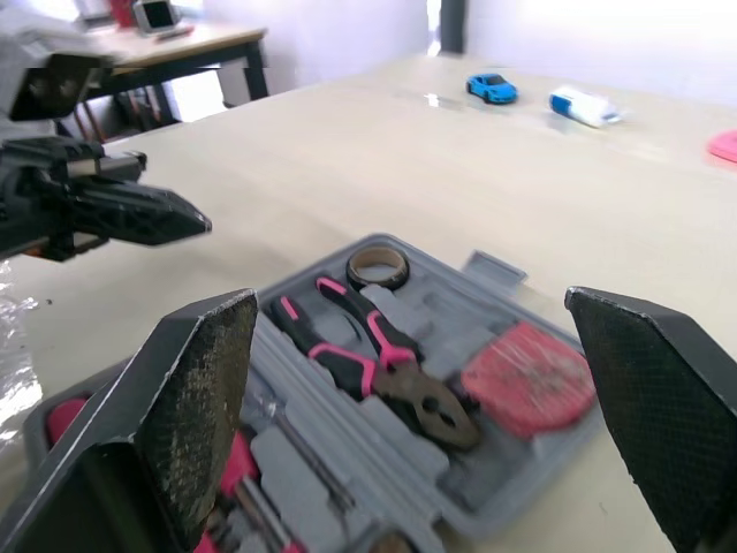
Input: depth from camera for the surface at <437, 423>
Output: 0.208m
Input: Need depth of the surface at <276, 474> from the camera.
Output: 0.196m
Input: Tell me the distance from the viewpoint to the surface at <630, 452>.
Output: 0.078m
Input: quick q: the surface at <128, 186> under 0.1m from the cam?
Output: no
Input: Which is at less depth: the surface at <190, 319> or the surface at <24, 461>?
Output: the surface at <190, 319>
Input: Depth to the surface at <51, 175>, please.
Output: 0.221m
Input: Give the 3D distance separating the surface at <437, 423> and the surface at <128, 186>.
Output: 0.199m
